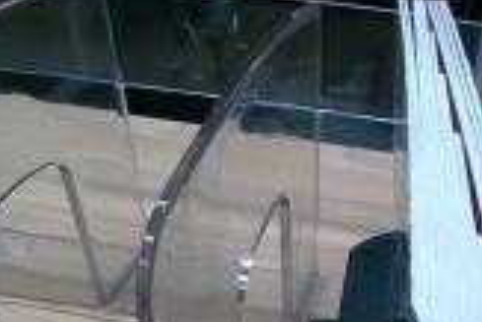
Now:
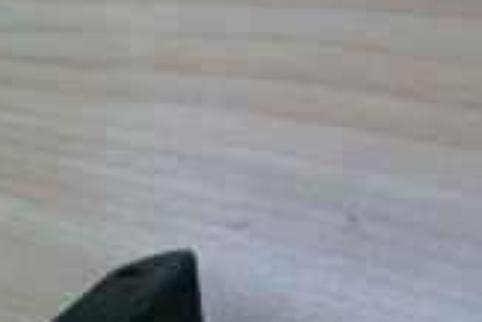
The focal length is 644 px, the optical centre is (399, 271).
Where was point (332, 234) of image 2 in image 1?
out of view
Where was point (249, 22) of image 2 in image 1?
out of view
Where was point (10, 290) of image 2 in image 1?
out of view
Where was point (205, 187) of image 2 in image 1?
out of view
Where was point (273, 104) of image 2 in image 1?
out of view
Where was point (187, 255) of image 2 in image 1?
on the gripper
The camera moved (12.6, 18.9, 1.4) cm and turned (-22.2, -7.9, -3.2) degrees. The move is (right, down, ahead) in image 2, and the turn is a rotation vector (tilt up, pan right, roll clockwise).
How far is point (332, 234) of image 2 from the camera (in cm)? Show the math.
Same point in image 1: out of view, so can't triangulate
Estimated depth ≈ 11.5 cm
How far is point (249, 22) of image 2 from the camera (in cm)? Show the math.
Same point in image 1: out of view, so can't triangulate
Estimated depth ≈ 13.8 cm
